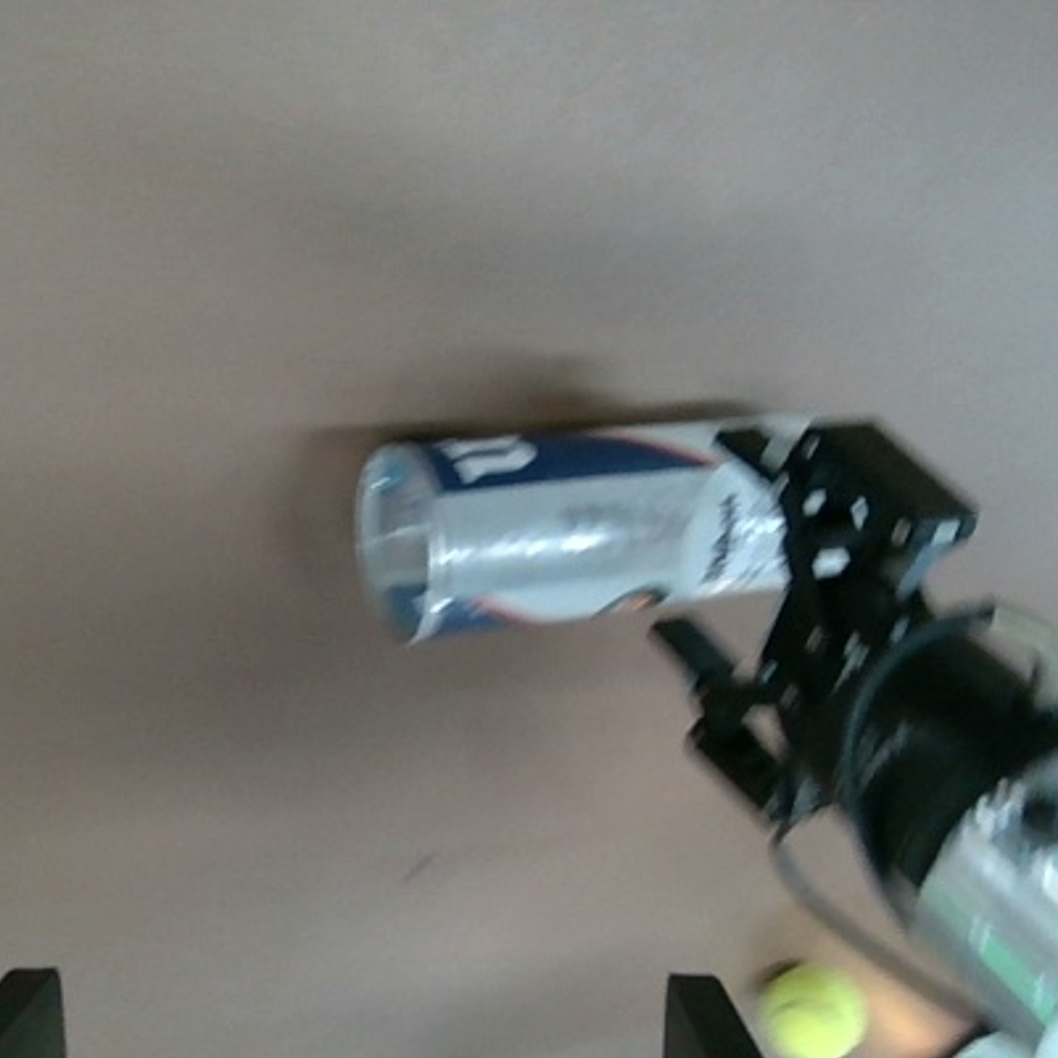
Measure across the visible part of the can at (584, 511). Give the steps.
Actual size ≈ 6.9 cm
Opposite edges: (579, 435), (592, 616)
Size in pixels = √((592 - 579)² + (616 - 435)²) = 181 px
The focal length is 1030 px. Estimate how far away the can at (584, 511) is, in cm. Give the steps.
Depth = focal length · actual size / size in pixels = 1030 · 6.9 / 181 = 39.3 cm
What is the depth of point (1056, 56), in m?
0.433
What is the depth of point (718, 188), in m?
0.402
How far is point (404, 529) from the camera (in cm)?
38.3
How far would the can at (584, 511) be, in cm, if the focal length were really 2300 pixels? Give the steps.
Depth = focal length · actual size / size in pixels = 2300 · 6.9 / 181 = 87.7 cm
